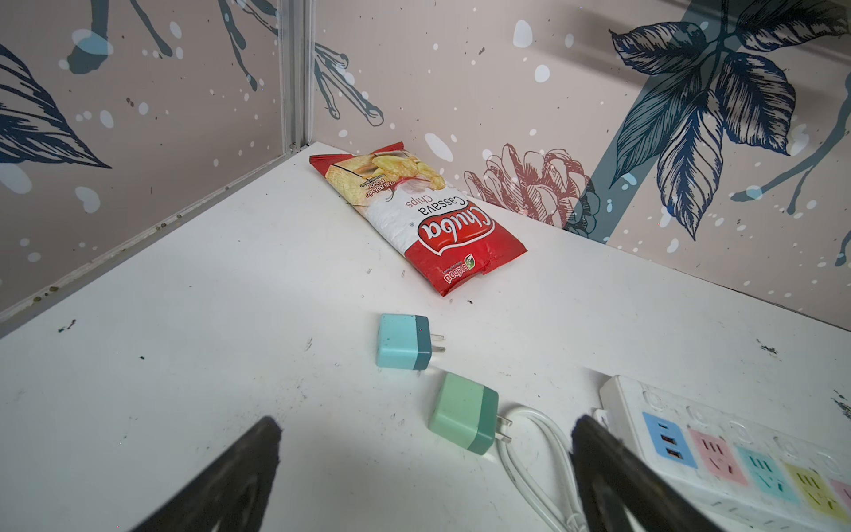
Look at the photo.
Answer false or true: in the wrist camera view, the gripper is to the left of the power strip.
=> true
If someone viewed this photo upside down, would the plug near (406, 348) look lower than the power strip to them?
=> yes
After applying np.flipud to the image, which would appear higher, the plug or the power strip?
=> the power strip
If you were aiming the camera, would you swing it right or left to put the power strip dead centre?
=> right
